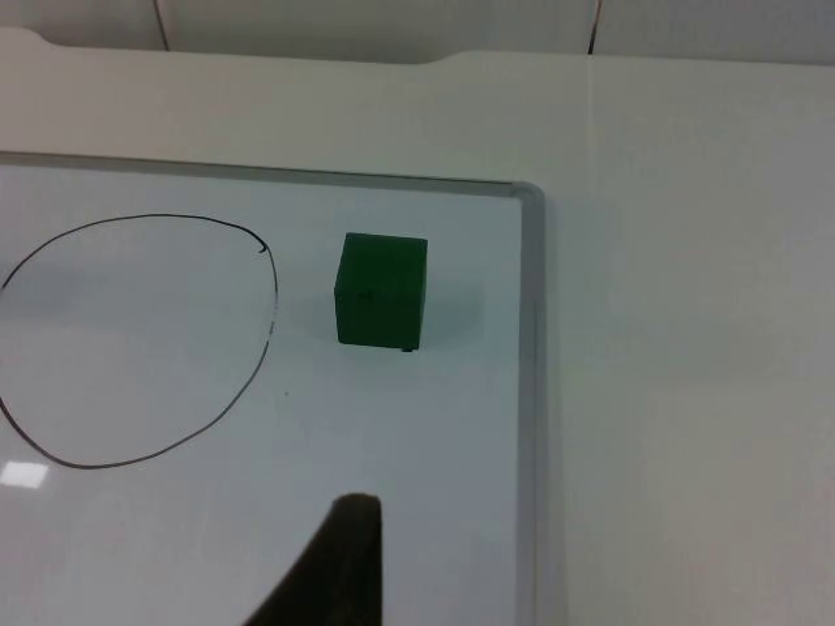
Prompt: The green cube @ (380, 290) — depth? In centimetres, please. Round it. Leave out the unit.
Response: 45

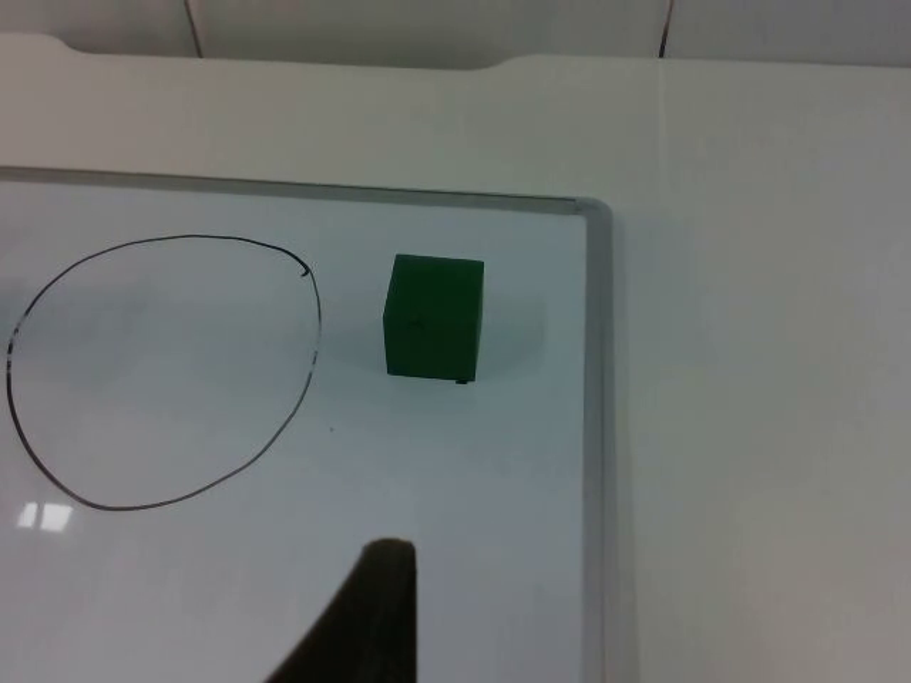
Prompt: The green cube @ (434, 315) — depth? In centimetres, please. Round it. Leave out the unit.
Response: 45

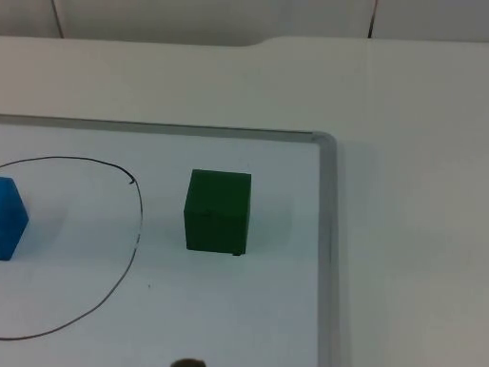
Prompt: The green cube @ (218, 211) — depth? In centimetres, please. Round it. Leave out the unit.
Response: 45

